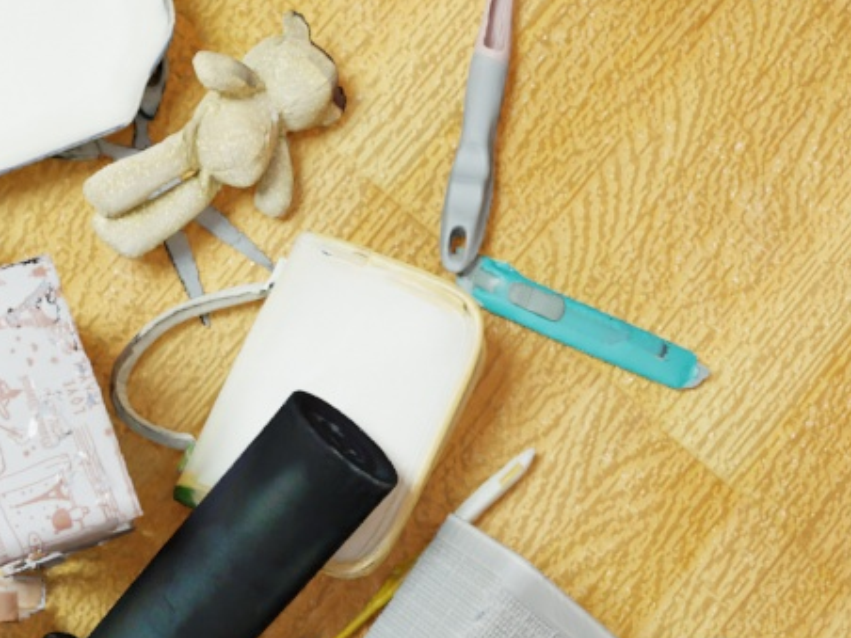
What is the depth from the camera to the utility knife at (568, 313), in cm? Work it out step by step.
Opposite edges: (466, 273), (699, 383)
Actual size parallel to the image plane ≈ 14.3 cm
Apparent size = √((699 − 466)² + (383 − 273)²) = 258 px
Focal length ≈ 1730 px
Distance = focal length × actual size / apparent size = 1730 × 14.3 / 258 = 95.9 cm
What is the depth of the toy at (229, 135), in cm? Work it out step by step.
Opposite edges: (306, 20), (110, 247)
Actual size parallel to the image plane ≈ 15.6 cm
Apparent size = √((306 − 110)² + (247 − 20)²) = 300 px
Distance = focal length × actual size / apparent size = 1730 × 15.6 / 300 = 90.0 cm
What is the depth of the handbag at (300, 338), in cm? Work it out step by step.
Opposite edges: (134, 335), (426, 482)
Actual size parallel to the image plane ≈ 17.3 cm
Apparent size = √((426 − 134)² + (482 − 335)²) = 327 px
Distance = focal length × actual size / apparent size = 1730 × 17.3 / 327 = 91.5 cm
